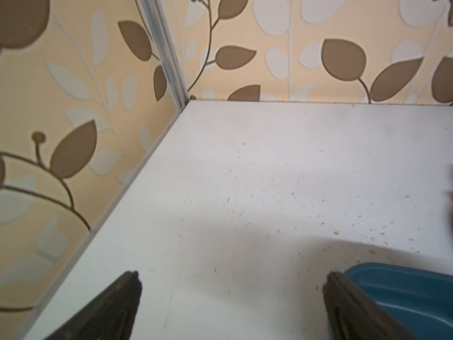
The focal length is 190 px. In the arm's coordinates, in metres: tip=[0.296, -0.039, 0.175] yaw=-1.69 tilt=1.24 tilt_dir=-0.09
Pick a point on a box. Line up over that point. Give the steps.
Box: pixel (437, 299)
Spot straight below the gripper: (246, 331)
Error right in the image ≈ 0.193 m
Error up in the image ≈ 0.018 m
Image right, in the arm's axes = (cos(yaw), sin(yaw)) = (cos(-1.69), sin(-1.69)) = (-0.119, -0.993)
Image up, in the arm's axes = (-sin(yaw), cos(yaw)) = (0.993, -0.119)
Move = error right × image right + error up × image up = 0.193 × (-0.119, -0.993) + 0.018 × (0.993, -0.119) = (-0.005, -0.194) m
Goal = tip + move = (0.296, -0.039) + (-0.005, -0.194) = (0.291, -0.233) m
Distance to move = √((-0.005)² + (-0.194)²) = 0.194 m
Lined up before the move (within 0.02 m)? 0.194 ≥ 0.02, so no
